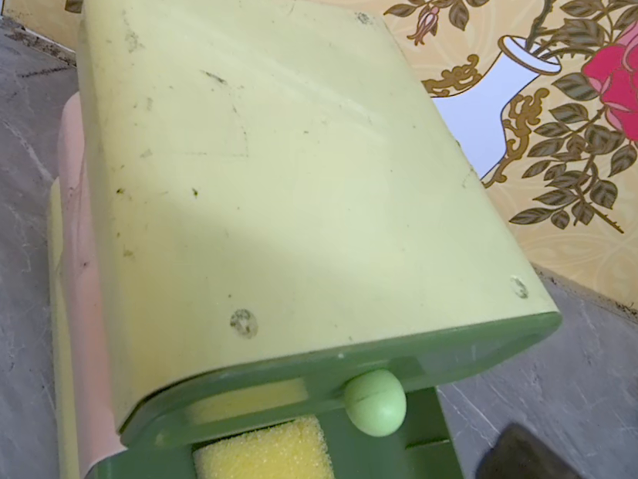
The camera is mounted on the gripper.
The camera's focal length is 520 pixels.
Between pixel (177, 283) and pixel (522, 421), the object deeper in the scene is pixel (522, 421).
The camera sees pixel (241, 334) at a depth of 16.9 cm.
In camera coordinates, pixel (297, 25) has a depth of 27.3 cm.
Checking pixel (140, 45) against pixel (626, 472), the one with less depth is pixel (140, 45).
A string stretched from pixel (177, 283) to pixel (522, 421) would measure 44.9 cm.
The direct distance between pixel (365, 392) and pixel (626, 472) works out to 45.2 cm.
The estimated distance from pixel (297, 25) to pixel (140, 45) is 9.7 cm.
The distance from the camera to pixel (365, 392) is 21.7 cm.
